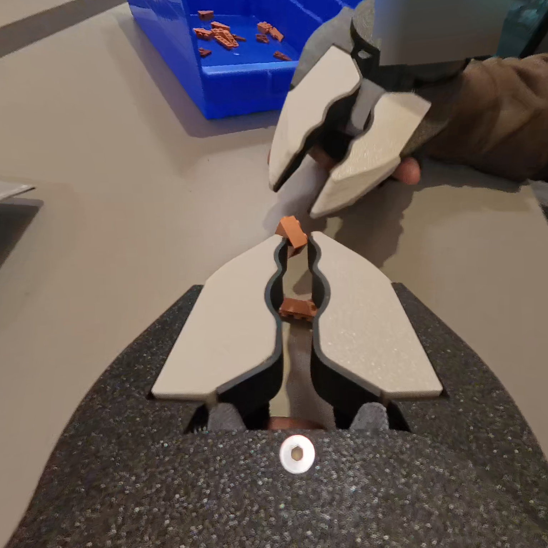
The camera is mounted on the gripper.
Measured from the camera, the spot at pixel [357, 383] is 65 millimetres away.
In this photo, of the spot at pixel [431, 265] and the spot at pixel [245, 156], the more distant one is the spot at pixel [245, 156].
The distance from the camera to the spot at pixel [467, 429] is 55 millimetres.
The direct distance between the spot at pixel [357, 383] and the spot at pixel [106, 268] works out to 175 millimetres.
The photo places the spot at pixel [106, 268] at a depth of 188 millimetres.
The distance from the camera to the spot at pixel [279, 162] is 149 millimetres.
The depth of the spot at pixel [125, 37] is 358 millimetres.
